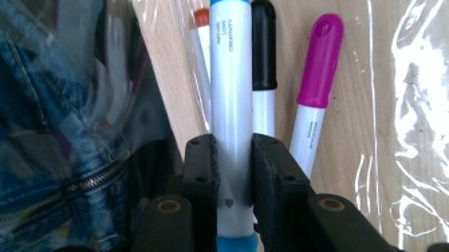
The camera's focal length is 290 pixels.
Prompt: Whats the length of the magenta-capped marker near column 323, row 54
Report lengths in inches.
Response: 1.8 inches

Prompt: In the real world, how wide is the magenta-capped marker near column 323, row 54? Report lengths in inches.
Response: 0.6 inches

